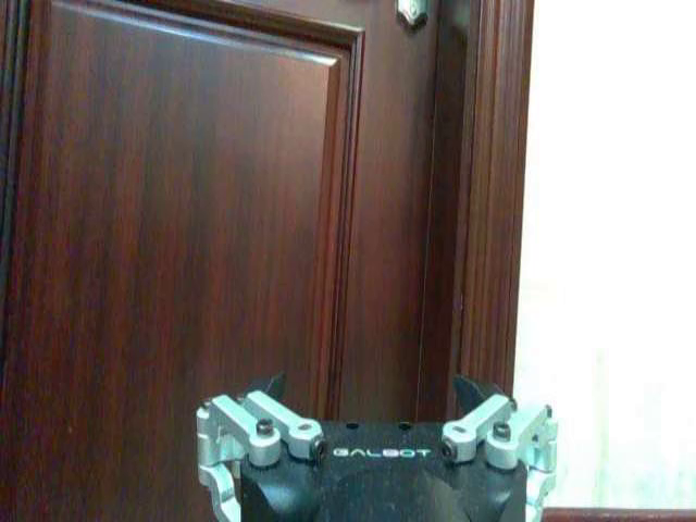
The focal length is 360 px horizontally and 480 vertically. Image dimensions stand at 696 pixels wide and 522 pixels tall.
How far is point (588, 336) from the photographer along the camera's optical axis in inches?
18.34

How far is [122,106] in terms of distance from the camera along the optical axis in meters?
0.46

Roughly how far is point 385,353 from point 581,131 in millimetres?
347

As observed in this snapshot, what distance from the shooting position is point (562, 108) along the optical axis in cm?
46.3

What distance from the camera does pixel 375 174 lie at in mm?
521

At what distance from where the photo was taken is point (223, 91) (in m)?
0.49

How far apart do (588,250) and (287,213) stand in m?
0.41

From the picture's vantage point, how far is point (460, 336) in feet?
1.43

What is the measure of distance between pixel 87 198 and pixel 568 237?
0.63 m

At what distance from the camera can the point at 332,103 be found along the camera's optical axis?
0.52m

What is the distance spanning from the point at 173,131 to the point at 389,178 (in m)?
0.30

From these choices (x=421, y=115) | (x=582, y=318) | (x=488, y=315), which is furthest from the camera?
(x=421, y=115)

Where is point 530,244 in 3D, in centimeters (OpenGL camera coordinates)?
(22.5, 1.9, -45.3)

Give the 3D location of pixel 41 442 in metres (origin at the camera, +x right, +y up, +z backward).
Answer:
(-0.398, -0.171, -0.449)

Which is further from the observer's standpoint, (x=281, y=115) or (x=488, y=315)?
(x=281, y=115)

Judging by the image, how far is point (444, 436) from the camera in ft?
0.44

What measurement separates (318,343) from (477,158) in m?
0.28

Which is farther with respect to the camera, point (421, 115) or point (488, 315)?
point (421, 115)

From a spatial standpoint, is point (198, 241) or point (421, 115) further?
point (421, 115)

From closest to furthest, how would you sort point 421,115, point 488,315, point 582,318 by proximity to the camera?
1. point 488,315
2. point 582,318
3. point 421,115

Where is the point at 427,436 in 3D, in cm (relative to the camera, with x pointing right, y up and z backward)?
(2.9, -5.1, -13.9)

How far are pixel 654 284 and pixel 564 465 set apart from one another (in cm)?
22.4

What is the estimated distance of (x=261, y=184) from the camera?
0.50 meters
